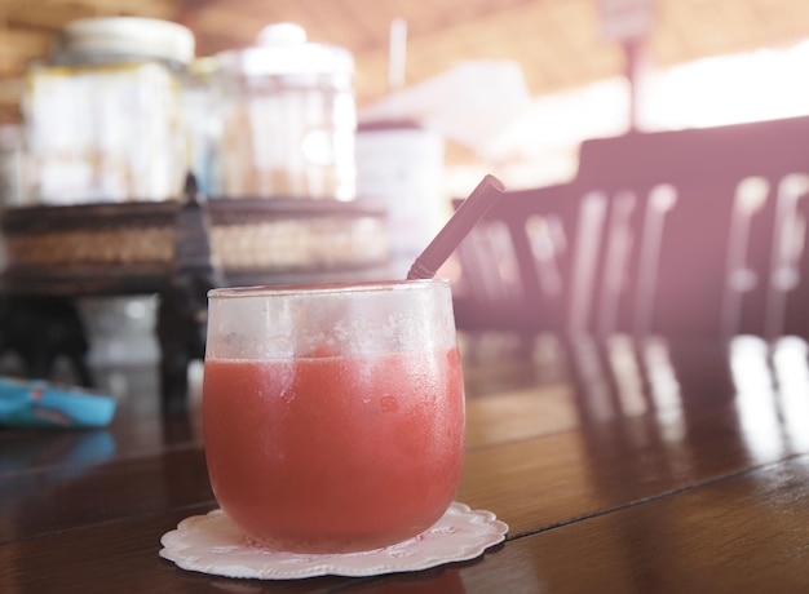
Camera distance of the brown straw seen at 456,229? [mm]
Roughly 529 millimeters
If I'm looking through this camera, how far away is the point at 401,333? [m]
Roughly 0.50 meters
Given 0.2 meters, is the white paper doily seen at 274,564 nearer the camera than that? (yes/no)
No
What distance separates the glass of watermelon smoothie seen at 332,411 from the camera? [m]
Roughly 0.49 meters
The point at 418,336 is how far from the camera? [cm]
Roughly 51 centimeters
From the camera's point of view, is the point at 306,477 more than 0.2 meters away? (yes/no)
Yes
